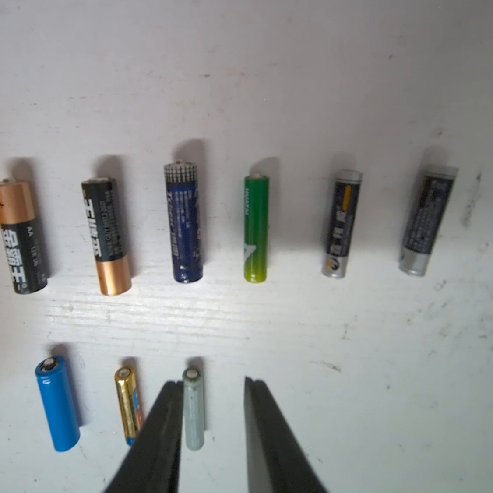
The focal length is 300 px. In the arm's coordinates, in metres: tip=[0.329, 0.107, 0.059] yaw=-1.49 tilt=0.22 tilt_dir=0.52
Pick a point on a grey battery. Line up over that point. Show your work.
Grey battery: at (192, 409)
Going straight down, the gripper lands at: (220, 312)
Offset right in the image ~ -0.013 m
Offset up in the image ~ -0.049 m
Image right, in the arm's axes = (cos(yaw), sin(yaw)) = (cos(-1.49), sin(-1.49)) = (0.081, -0.997)
Image up, in the arm's axes = (-sin(yaw), cos(yaw)) = (0.997, 0.081)
Move = offset right * image right + offset up * image up = -0.013 * (0.081, -0.997) + (-0.049) * (0.997, 0.081) = (-0.050, 0.009) m
New position = tip + move = (0.329, 0.107) + (-0.050, 0.009) = (0.279, 0.116) m
Length of the move = sqrt((-0.050)**2 + 0.009**2) = 0.051 m
Lined up already (within 0.02 m)? 0.051 >= 0.02, so no
